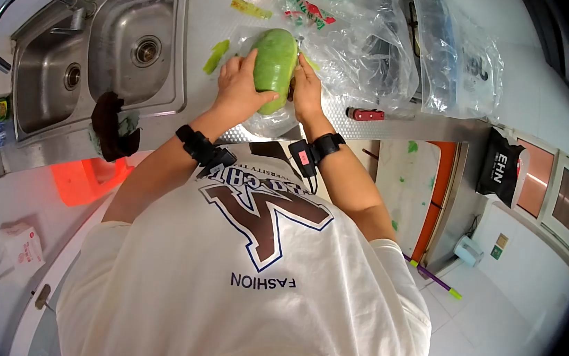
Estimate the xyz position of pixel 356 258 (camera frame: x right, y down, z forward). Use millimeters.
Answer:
(82, 90, 217)

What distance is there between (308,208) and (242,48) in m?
0.36

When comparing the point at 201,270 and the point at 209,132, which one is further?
the point at 209,132

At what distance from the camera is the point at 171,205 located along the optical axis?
211mm

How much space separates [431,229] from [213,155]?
3.941 feet

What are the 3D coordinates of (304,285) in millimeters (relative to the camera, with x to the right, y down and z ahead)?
(21, 106, 190)

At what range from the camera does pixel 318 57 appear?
0.45m

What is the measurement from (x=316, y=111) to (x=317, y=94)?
3.6cm

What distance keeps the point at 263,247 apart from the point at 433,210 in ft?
3.64

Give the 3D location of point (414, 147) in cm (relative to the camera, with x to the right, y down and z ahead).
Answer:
(69.1, -15.4, 96.2)

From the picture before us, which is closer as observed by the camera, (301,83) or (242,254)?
(242,254)

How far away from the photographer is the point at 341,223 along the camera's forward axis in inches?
9.97

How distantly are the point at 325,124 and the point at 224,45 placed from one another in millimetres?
286

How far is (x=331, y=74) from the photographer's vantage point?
1.582ft

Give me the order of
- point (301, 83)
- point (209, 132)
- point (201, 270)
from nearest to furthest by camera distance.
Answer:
point (201, 270) < point (209, 132) < point (301, 83)

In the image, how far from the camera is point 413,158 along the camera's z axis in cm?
98.4

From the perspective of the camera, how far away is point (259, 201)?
0.813 ft

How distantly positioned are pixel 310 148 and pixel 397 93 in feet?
0.87

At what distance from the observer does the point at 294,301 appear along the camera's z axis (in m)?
0.17

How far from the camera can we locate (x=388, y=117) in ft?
1.84

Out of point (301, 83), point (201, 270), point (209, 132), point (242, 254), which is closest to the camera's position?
point (201, 270)

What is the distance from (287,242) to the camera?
22.2cm
